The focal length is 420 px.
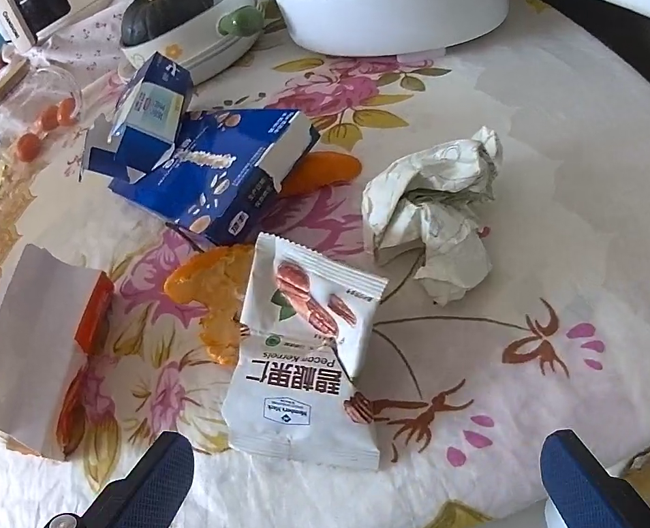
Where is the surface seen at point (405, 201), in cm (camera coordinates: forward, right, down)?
(19.1, 3.7, -2.9)

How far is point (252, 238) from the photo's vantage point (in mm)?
247

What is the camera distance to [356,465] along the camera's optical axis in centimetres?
16.1

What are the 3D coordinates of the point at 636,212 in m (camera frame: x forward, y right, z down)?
(0.189, 0.174, -0.035)

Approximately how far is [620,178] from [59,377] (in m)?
0.355

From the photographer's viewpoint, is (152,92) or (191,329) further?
(152,92)

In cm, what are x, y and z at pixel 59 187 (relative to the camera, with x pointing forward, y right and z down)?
(39.1, -29.2, -9.2)

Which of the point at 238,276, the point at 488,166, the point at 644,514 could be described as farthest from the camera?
the point at 238,276

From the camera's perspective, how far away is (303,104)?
32.1 centimetres

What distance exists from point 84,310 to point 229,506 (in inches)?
5.80

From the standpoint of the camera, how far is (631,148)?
0.214 metres

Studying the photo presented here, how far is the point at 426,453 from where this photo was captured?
0.521ft

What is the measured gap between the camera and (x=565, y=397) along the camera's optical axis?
0.153 meters

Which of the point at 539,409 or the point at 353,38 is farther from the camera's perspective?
the point at 353,38

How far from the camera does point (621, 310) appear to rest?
164 mm

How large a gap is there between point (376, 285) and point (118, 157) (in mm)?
197

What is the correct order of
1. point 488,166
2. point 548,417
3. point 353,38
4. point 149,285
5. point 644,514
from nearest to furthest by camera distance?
1. point 644,514
2. point 548,417
3. point 488,166
4. point 149,285
5. point 353,38

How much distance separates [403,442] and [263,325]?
0.083m

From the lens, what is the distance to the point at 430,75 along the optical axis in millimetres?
303

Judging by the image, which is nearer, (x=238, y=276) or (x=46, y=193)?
(x=238, y=276)

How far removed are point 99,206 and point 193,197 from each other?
0.168 m

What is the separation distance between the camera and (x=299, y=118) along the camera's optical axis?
22.6 centimetres

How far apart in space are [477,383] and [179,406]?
15.3 centimetres
